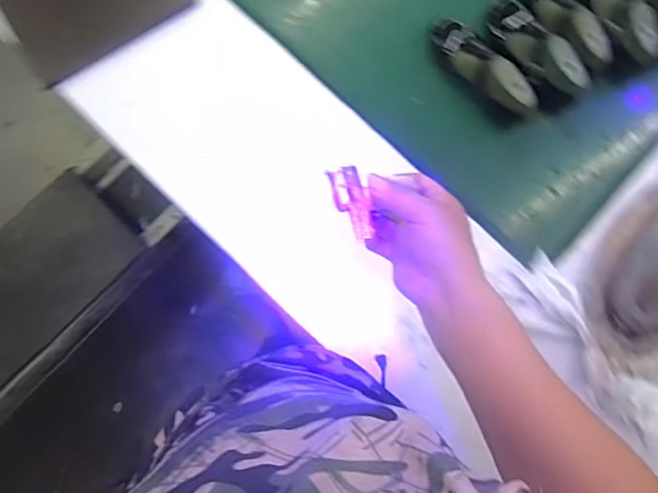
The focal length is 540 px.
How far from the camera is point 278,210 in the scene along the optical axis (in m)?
0.701

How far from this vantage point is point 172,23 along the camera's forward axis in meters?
0.721

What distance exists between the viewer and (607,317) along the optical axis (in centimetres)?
64.9

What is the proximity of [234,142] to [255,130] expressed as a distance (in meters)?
0.032

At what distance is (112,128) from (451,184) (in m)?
0.481

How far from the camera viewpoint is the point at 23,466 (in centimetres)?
140.7

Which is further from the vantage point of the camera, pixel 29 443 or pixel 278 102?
pixel 29 443

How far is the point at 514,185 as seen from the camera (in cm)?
76.3

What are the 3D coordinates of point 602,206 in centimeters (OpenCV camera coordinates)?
(36.0, -5.5, 69.4)

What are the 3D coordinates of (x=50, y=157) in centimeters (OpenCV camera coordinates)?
(-78.7, -25.8, 155.4)

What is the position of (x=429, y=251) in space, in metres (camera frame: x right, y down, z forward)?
(0.083, 0.002, 0.441)

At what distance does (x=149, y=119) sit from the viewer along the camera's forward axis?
69.7cm

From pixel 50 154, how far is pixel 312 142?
1.155 m

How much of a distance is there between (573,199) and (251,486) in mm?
589

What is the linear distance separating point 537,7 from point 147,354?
4.022 feet

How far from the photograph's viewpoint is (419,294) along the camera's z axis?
45.6cm

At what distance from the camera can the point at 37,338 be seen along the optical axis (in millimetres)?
1213

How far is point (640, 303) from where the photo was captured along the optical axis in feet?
2.095

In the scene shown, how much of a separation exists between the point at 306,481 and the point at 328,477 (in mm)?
13

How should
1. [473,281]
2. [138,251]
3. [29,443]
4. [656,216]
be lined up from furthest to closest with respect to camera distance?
[29,443]
[138,251]
[656,216]
[473,281]

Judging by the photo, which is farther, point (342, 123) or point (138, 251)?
point (138, 251)

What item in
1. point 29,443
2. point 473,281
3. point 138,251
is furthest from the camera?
point 29,443

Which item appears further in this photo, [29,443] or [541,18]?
[29,443]
